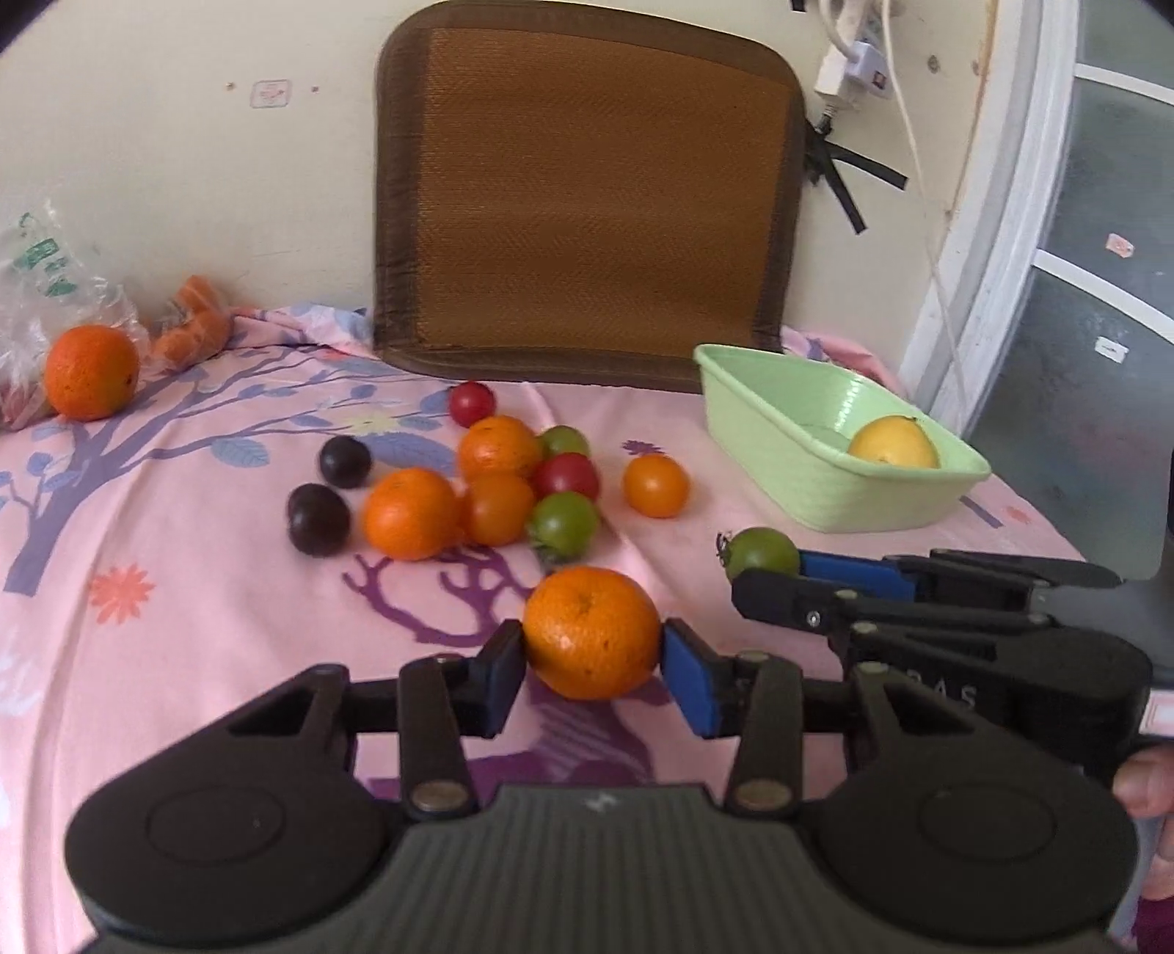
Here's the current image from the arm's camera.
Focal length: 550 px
Q1. Which side edge of the image is the light green basket at (780,432) close to, right or left?
A1. Right

Q2. Which is nearer the left edge of the frame, the red tomato at (564,472) or the yellow fruit at (894,439)?
A2. The red tomato

Q3. Packing a shelf left to right in the order shown in the photo, does the green tomato at (564,521) go in before or after the yellow fruit at (894,439)?
A3. Before

Q4. Which half of the photo should I crop off to remove the light green basket at (780,432), right or left?
A4. Right

